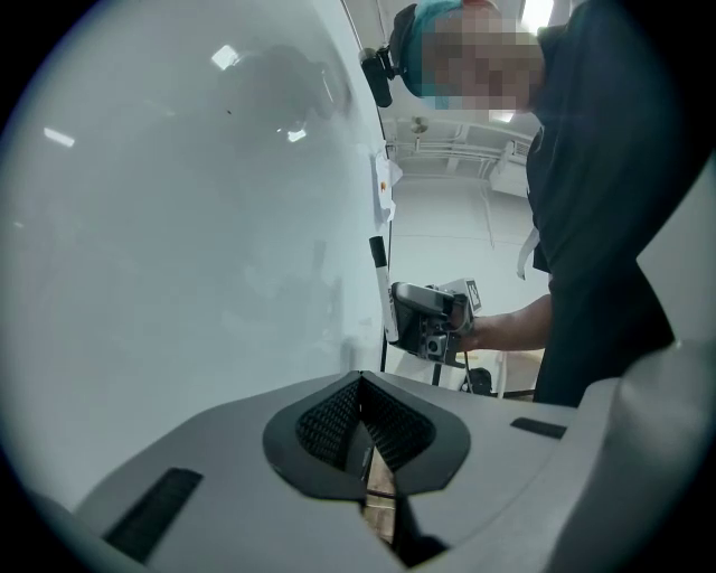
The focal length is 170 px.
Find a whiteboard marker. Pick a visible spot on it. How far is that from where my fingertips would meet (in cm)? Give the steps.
Where the fingertips would meet: at (371, 364), depth ~ 11.0 cm
Whiteboard marker: at (376, 242), depth ~ 20.6 cm
Ahead = object depth - fingertip depth = 20.6 - 11.0 = 9.6 cm
Right of the fingertips ~ 1.3 cm
Down from the fingertips ~ -10.8 cm
Distance = sqrt(ahead**2 + right**2 + down**2) = sqrt(9.6**2 + 1.3**2 + (-10.8)**2) = 14.5 cm
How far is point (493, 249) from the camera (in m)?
1.85
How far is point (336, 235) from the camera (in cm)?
19.4
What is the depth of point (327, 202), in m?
0.17
